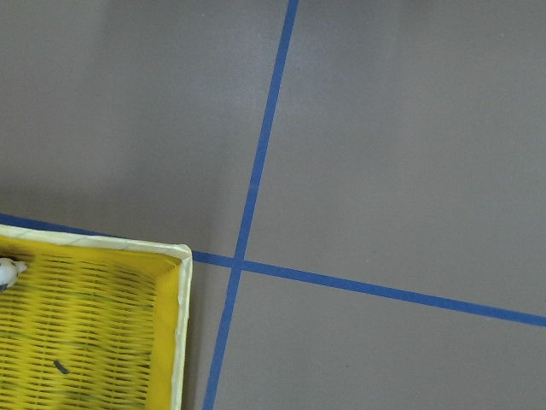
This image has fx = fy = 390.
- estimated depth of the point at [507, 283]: 15.9 in
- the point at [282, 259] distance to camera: 15.5 in
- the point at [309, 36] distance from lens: 16.5 in
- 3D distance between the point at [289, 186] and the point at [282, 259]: 2.9 in
